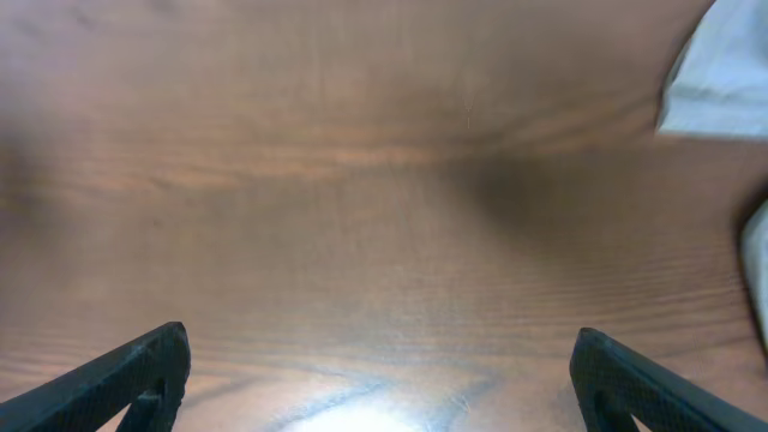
Q1. What planar move lines the claw up with the white garment at pixel (715, 95), no forward motion? I need it in metres. Reply in plain English.
A1. Move 0.259 m to the right and 0.031 m up to align with the white garment at pixel (715, 95).

Q2. 0.13 m forward along the gripper axis — would that still leave it short of the white garment at pixel (715, 95)? Return a boolean.
A2. True

